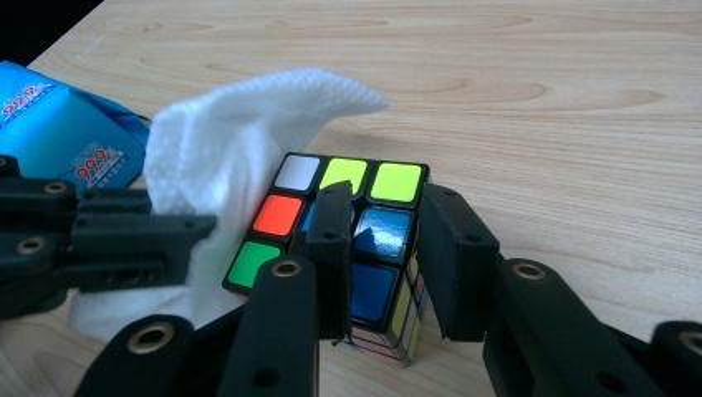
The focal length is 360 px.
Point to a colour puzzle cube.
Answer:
[343, 176]

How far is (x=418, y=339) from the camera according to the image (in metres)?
0.143

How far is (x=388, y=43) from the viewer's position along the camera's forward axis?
25.4 centimetres

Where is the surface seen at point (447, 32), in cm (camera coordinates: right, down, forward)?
(6.7, -11.3, 24.5)

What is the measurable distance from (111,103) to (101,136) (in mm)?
23

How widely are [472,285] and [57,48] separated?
0.541m

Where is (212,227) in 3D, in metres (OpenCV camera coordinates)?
(-0.042, 0.009, 0.110)

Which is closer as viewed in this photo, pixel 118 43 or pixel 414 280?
pixel 414 280

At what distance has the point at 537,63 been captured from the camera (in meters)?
0.207

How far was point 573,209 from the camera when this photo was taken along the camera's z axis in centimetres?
15.6

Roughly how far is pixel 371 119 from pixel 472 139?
61mm

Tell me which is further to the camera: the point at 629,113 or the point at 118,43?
the point at 118,43

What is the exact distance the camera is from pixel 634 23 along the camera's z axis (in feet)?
0.672

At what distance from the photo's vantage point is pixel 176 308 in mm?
99

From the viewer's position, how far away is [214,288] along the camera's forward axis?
10.4 cm

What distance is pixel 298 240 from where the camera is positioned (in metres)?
0.097

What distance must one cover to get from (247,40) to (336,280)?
295 millimetres

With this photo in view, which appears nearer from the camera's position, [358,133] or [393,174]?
[393,174]
